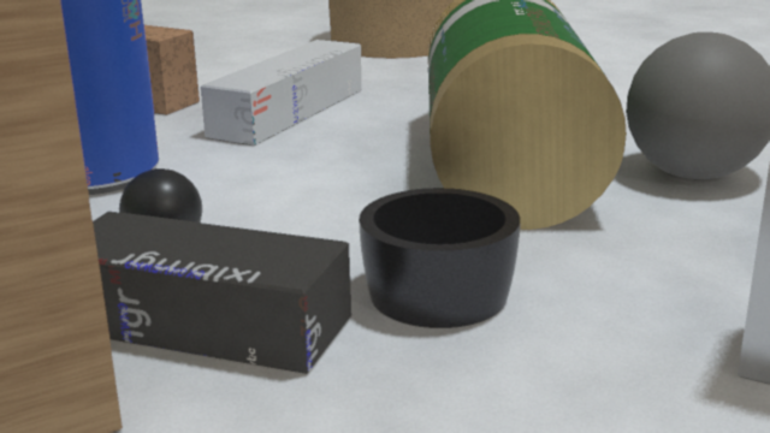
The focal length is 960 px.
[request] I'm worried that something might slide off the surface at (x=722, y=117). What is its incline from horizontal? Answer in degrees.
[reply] 81°
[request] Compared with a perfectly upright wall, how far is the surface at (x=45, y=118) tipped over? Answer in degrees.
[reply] 0°
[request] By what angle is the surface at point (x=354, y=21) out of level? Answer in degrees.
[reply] 88°
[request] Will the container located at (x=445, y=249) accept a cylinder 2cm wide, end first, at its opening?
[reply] yes
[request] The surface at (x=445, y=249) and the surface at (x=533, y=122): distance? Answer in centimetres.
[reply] 8cm
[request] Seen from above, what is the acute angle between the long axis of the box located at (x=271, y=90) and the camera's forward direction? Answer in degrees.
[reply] 27°
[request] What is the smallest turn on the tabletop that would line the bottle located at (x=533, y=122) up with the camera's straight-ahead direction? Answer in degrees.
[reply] 2°
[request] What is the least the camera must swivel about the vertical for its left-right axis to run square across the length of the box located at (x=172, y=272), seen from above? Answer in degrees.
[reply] 71°
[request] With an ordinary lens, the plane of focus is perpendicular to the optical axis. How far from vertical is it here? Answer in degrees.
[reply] 23°
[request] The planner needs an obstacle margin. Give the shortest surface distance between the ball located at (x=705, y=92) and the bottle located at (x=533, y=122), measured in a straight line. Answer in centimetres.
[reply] 1cm
